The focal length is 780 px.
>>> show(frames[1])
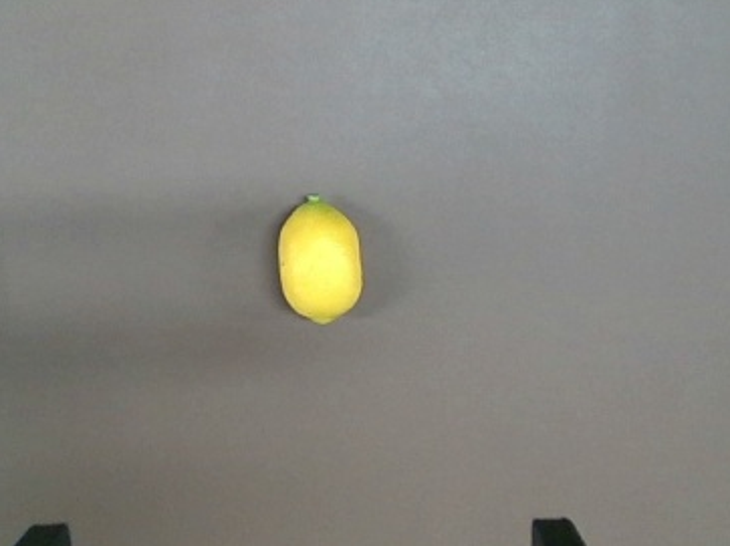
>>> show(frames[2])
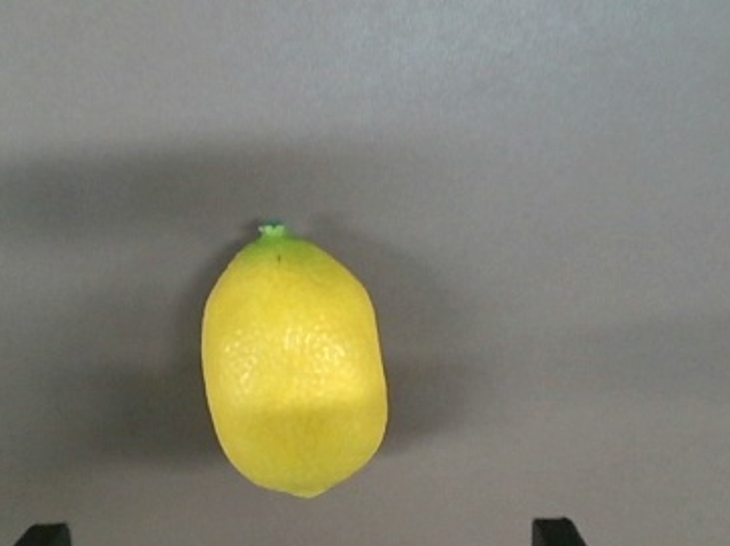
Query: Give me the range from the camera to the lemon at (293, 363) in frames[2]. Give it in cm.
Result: 23.9
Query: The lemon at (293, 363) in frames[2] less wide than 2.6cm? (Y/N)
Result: N
